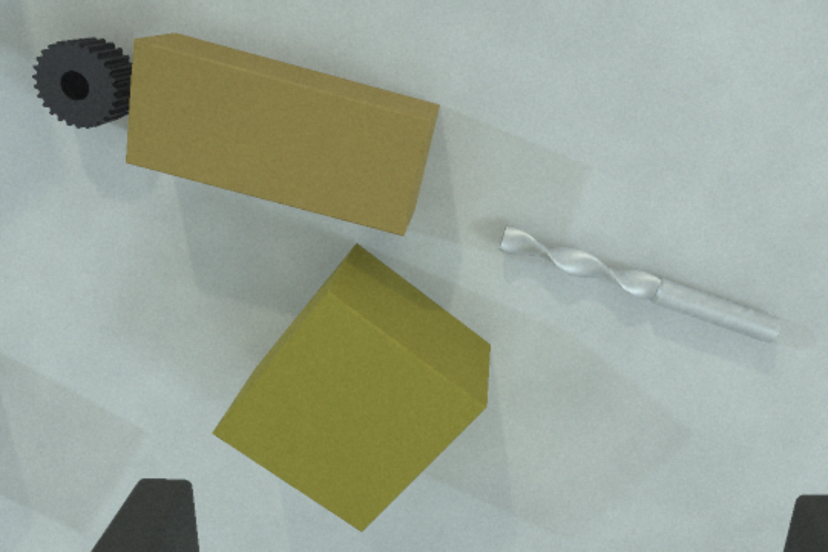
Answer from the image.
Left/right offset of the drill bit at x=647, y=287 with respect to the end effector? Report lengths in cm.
6.0 cm to the right
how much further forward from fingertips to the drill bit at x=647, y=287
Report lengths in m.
about 0.131 m
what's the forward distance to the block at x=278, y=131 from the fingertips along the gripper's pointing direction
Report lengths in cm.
about 11.6 cm
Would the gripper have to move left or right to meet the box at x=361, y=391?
left
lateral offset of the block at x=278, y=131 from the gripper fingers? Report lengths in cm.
5.8 cm to the left
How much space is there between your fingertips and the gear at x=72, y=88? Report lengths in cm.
about 19.9 cm
